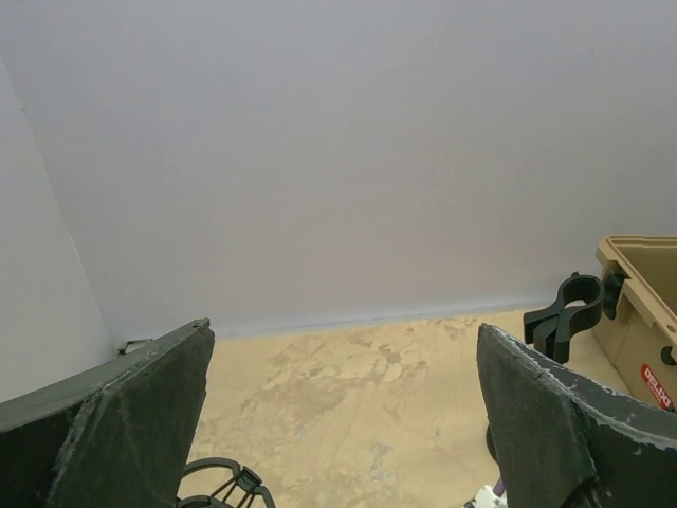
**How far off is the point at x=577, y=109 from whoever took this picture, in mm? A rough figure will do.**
650 mm

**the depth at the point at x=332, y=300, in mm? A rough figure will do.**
804 mm

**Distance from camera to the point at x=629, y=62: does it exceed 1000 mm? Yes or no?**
no

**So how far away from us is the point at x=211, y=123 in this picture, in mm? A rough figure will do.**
624 mm

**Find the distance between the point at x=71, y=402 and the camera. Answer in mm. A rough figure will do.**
84 mm

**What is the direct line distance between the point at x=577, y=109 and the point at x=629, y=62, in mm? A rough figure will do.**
91 mm

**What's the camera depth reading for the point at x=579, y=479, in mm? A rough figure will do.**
73 mm

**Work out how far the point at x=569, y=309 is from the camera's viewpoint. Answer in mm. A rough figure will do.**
446 mm

